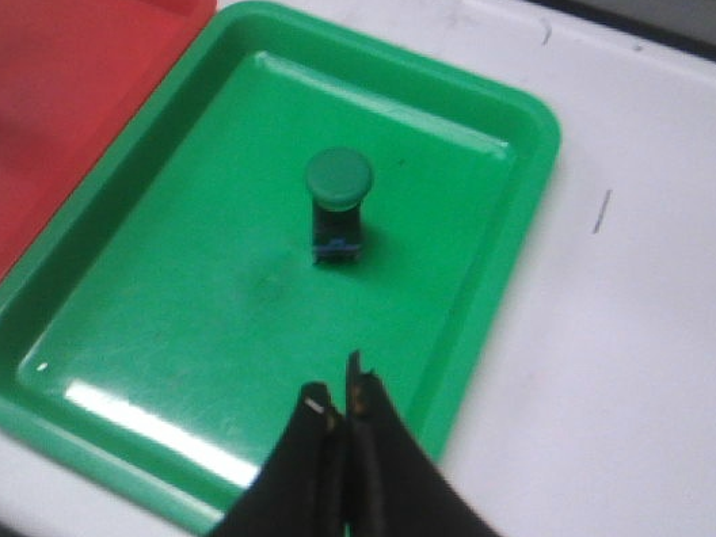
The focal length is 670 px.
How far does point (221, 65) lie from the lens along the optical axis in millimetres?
476

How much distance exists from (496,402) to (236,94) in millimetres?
279

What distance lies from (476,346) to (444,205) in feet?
0.371

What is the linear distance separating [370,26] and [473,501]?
355 millimetres

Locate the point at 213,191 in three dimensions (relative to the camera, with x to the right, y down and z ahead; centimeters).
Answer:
(-9.6, -5.1, 44.0)

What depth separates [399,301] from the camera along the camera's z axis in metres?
0.413

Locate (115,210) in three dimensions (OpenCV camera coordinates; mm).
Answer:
(-153, -37, 418)

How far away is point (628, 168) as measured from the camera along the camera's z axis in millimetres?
474

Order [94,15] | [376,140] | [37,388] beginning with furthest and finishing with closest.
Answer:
[94,15], [376,140], [37,388]

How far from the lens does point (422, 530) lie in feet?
0.234

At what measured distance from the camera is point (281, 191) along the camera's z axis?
444 mm

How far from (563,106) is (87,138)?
34.1cm

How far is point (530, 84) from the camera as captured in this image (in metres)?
0.504

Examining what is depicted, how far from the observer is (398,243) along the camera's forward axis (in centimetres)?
43.2

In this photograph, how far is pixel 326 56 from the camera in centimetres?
48.3

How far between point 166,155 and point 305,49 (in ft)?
0.427

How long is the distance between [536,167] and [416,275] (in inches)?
4.13

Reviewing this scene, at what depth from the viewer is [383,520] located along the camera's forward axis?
0.073m

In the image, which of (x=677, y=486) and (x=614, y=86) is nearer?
(x=677, y=486)

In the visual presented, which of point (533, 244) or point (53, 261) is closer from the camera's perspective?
point (53, 261)

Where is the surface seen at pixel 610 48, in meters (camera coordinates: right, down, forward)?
(0.196, -0.171, 0.525)

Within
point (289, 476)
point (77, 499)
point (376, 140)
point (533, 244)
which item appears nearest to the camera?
point (289, 476)

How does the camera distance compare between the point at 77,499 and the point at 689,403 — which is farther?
the point at 689,403
